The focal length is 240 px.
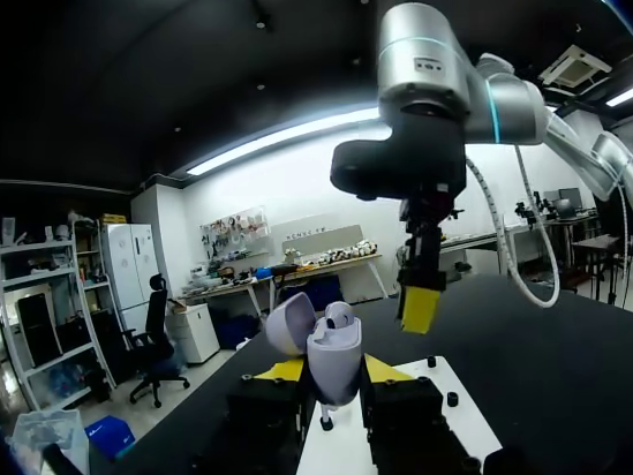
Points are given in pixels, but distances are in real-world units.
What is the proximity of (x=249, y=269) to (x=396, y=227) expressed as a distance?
6.739ft

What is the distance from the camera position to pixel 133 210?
3202 mm

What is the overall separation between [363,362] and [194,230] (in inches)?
159.12

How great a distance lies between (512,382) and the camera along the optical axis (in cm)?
15.2

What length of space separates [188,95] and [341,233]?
2832 millimetres

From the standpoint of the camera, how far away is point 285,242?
3.233 meters

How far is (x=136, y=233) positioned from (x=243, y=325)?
1.981 metres

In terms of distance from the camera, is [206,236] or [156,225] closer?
[156,225]

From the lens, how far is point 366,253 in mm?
2796

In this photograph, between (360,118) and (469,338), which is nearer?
(469,338)

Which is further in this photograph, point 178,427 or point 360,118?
point 360,118

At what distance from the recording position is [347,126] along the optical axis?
3.169 metres

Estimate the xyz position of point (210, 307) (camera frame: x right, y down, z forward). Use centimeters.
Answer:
(-148.5, 92.0, 304.3)

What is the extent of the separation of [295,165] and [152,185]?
7.449ft

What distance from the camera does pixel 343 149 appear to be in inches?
7.56

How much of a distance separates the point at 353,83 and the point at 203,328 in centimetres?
361.0

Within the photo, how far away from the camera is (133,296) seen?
7.782ft

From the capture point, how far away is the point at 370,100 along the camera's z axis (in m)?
2.783

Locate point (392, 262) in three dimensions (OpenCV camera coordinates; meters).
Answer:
(0.959, 0.305, 2.962)

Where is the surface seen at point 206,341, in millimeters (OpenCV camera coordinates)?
(-1288, 1152, 2411)

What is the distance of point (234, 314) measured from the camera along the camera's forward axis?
3.093 metres

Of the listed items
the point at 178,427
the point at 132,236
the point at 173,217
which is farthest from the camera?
the point at 173,217

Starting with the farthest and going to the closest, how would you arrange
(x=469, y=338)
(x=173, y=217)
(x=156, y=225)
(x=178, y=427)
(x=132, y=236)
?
(x=173, y=217) → (x=156, y=225) → (x=132, y=236) → (x=469, y=338) → (x=178, y=427)
